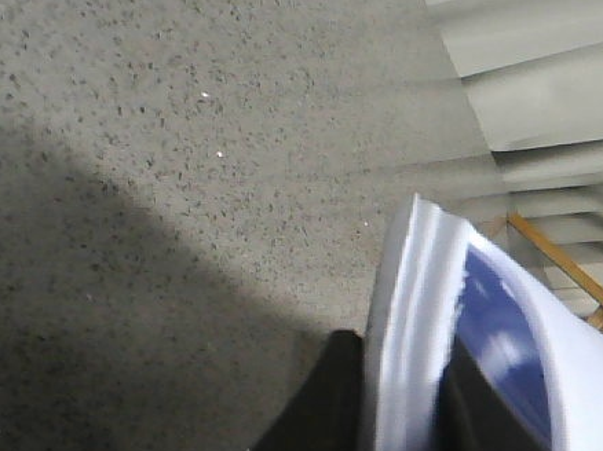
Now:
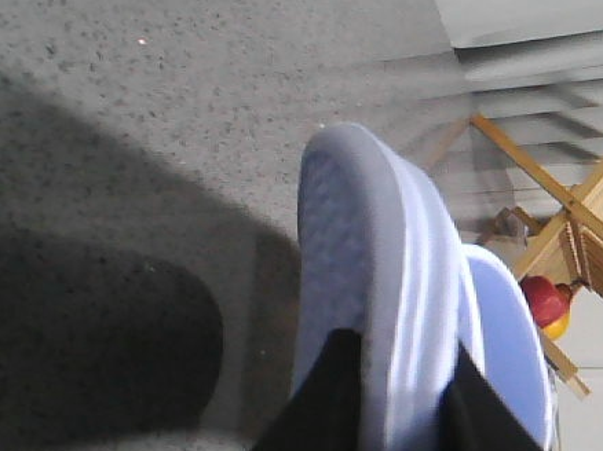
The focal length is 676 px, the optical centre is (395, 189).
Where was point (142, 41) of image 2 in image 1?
[220, 154]
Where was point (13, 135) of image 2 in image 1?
[118, 232]
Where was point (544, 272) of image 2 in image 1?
hidden
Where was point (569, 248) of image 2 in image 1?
out of view
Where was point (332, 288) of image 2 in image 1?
moved
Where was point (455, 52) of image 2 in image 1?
[492, 155]
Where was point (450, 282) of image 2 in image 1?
moved
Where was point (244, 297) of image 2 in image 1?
[291, 380]
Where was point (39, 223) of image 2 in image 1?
[132, 305]
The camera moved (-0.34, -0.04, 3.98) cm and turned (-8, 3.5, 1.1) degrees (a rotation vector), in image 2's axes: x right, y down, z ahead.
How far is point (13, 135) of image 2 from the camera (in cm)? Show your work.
Match in image 1: (118, 232)
Lens distortion: small
Corrected for the turn = (118, 232) rotated by (8, -3.5, -1.1) degrees = (68, 143)
Parallax in x = 68 − 13 = 55 px
Pixels from centre = 68 − 395 = -327 px
Depth = (focal length × move right − pixels from centre × move ahead) / parallax = (676 × (-0.34) − (-327) × 3.98) / 55 = (-229.84 − (-1301.46)) / 55 = 1071.62 / 55 = 19.5 cm
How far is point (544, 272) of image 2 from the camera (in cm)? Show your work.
Match in image 1: hidden, so can't triangulate
Depth ≈ 99.9 cm
